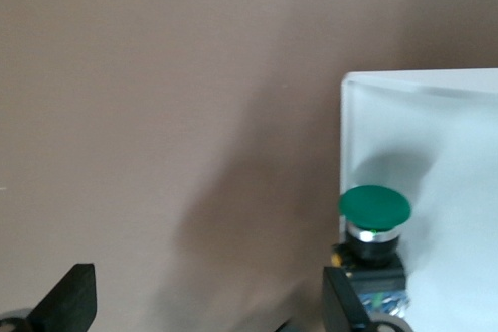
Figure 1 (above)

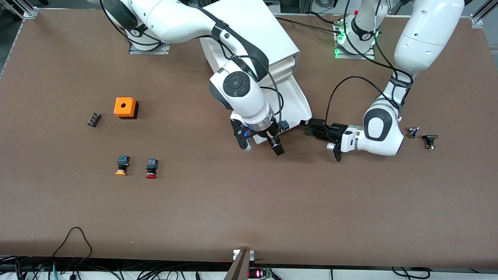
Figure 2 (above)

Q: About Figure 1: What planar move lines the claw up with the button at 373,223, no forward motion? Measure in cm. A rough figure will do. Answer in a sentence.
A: Pointing the fingers straight at the button at 373,223 calls for a shift of 9cm right and 0cm up.
